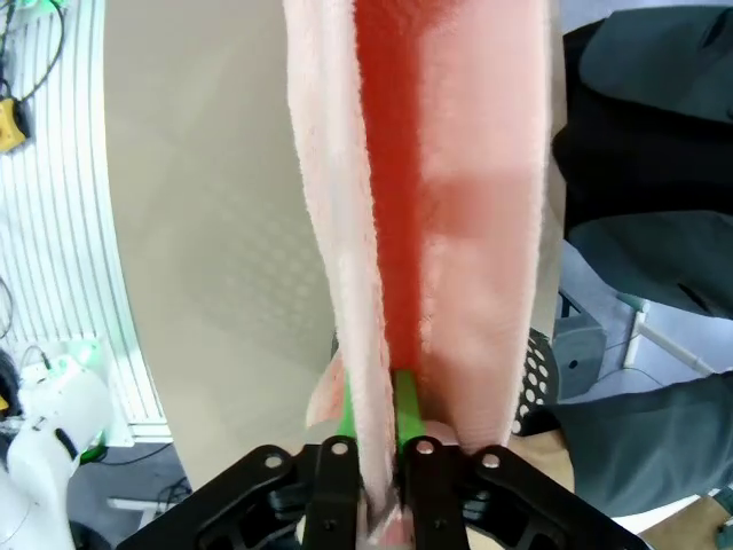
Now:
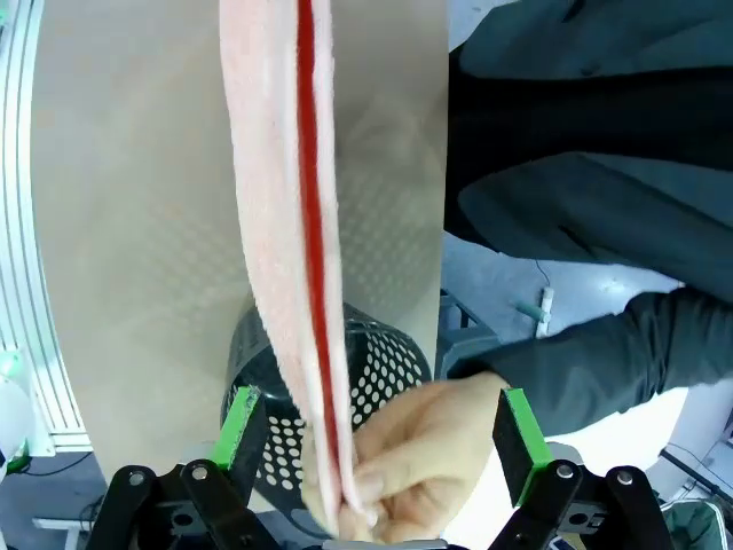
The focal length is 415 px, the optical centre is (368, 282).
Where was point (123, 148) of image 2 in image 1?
[206, 124]
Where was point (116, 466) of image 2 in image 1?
[198, 462]
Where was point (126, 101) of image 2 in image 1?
[207, 73]
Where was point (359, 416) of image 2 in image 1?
hidden
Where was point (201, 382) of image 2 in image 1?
[295, 376]
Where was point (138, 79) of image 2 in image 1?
[219, 50]
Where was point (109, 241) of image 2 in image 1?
[194, 225]
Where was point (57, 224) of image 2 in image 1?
[135, 207]
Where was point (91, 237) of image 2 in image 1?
[173, 221]
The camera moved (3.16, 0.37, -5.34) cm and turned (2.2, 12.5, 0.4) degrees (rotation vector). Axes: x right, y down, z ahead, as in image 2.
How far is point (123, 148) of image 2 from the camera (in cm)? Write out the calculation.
Match in image 1: (206, 124)
Lens distortion: too large to triangulate
Depth by eye ≈ 44.4 cm
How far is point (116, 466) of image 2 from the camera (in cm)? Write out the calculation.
Match in image 1: (198, 462)
Lens distortion: too large to triangulate
Depth by eye ≈ 54.5 cm
